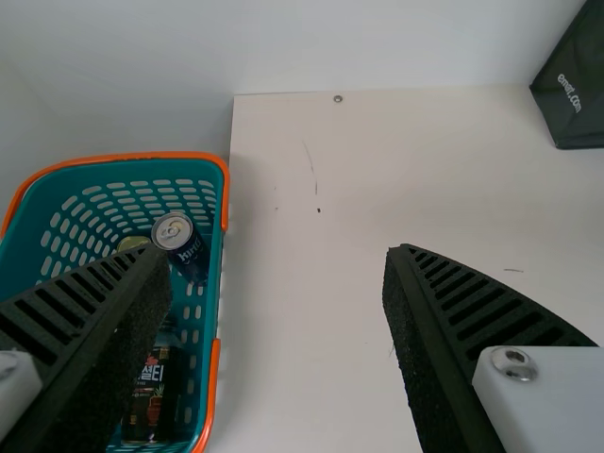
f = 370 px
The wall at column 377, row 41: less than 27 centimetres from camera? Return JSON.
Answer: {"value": false}
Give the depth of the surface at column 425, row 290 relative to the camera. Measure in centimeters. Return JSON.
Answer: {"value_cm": 9.5}
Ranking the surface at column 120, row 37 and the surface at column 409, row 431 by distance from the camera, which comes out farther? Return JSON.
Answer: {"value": "surface at column 120, row 37"}
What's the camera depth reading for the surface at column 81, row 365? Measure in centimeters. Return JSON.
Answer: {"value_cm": 7.1}
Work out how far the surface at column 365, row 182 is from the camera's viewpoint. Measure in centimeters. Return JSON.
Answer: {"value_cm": 52.4}
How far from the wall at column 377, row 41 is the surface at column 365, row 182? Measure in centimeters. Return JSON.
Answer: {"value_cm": 20.6}
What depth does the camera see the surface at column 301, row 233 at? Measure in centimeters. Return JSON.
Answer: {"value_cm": 49.0}
